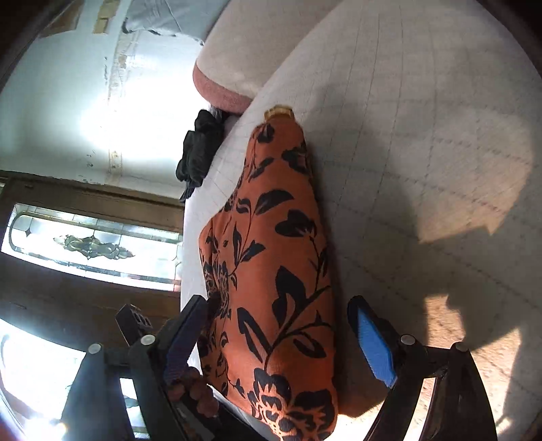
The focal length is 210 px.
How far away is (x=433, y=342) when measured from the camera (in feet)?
0.246

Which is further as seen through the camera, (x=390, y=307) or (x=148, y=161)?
(x=148, y=161)

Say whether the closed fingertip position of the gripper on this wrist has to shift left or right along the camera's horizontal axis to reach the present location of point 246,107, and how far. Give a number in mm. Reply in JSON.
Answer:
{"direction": "left", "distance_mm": 78}

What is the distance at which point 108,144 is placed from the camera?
0.803 metres

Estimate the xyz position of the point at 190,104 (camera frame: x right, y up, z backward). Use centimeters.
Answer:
(-37.2, 60.0, -73.5)

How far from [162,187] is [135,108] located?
23.80 inches

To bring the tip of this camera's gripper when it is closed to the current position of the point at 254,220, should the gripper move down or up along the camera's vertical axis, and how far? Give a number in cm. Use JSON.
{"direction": "up", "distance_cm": 4.9}

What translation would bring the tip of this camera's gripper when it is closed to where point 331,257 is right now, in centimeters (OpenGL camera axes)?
(4.3, 2.2, -2.7)

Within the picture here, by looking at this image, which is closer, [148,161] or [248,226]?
[248,226]

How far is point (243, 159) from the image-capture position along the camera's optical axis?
0.380 meters

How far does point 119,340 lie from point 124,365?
113.0cm

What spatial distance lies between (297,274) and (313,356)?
0.159ft

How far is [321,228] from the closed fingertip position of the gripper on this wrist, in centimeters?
5.6

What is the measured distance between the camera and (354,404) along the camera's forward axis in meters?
0.102

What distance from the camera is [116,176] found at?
1.027m

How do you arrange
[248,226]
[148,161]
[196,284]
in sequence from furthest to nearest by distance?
[148,161]
[196,284]
[248,226]

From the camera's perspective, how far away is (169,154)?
1.002m

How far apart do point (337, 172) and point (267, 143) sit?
65 millimetres

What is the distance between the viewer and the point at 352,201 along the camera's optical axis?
148 mm

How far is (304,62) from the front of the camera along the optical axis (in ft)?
0.815

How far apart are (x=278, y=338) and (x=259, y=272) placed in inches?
1.59

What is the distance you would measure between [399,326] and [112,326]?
1.198 m

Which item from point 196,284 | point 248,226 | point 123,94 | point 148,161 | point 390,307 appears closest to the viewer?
point 390,307

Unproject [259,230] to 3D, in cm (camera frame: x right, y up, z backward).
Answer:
(-0.9, 0.5, -13.5)

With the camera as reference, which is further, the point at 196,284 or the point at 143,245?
the point at 143,245

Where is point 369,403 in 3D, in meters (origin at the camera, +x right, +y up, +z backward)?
(0.062, -0.107, -0.093)

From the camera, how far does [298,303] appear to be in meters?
0.112
